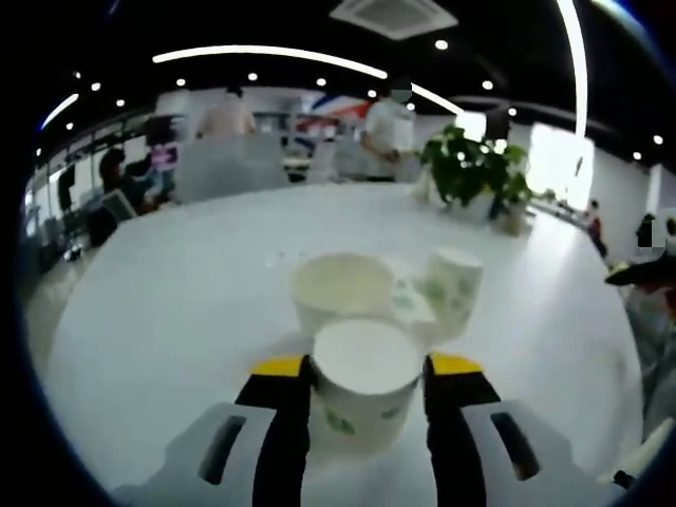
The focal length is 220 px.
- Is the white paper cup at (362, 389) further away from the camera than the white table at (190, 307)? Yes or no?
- No.
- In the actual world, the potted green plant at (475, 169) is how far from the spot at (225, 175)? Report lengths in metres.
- Best guess: 0.884 m.
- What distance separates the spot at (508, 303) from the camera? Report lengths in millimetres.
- Around 281 mm.
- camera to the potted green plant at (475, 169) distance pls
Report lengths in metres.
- About 0.536 m from the camera.
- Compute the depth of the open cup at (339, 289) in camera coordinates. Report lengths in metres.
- 0.170 m, roughly.
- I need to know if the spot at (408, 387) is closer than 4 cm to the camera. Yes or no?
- No.
